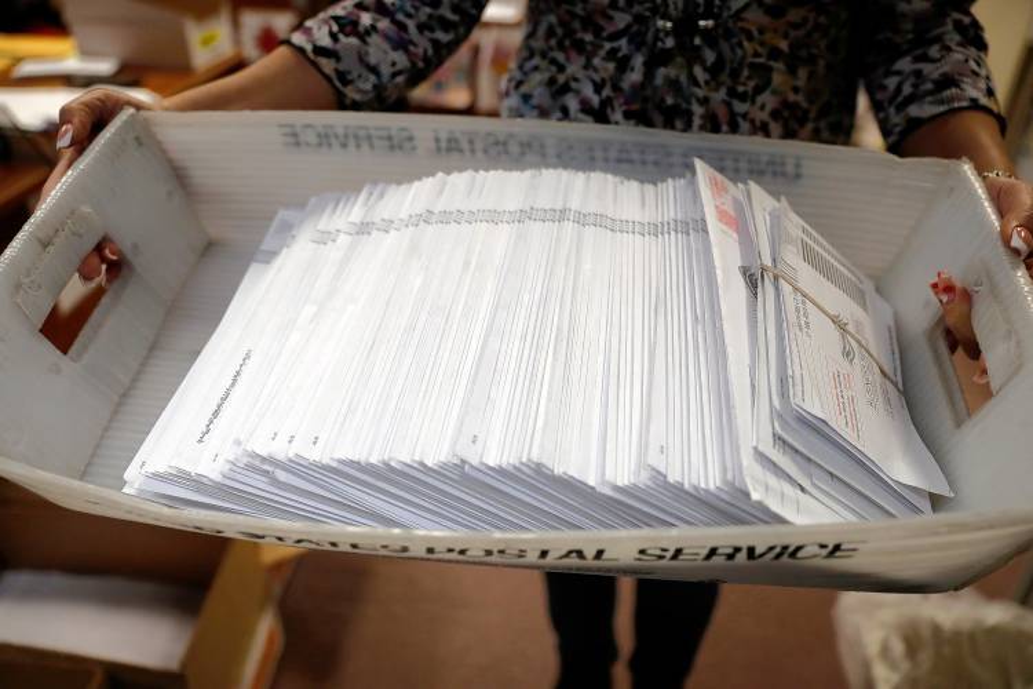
The stack of white envelope seen at [544, 367] length? A rough figure will do. Answer: It's 34cm long.
